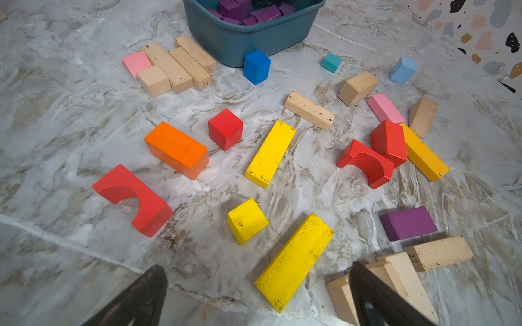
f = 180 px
The blue cube: how wide?
Answer: ~42 mm
Straight-line distance, the long yellow bar near x=295, y=260 to the marble table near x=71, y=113?
Answer: ~288 mm
Say how far the pale wooden bar near x=440, y=252 is from the blue cube near x=256, y=67.
Answer: ~308 mm
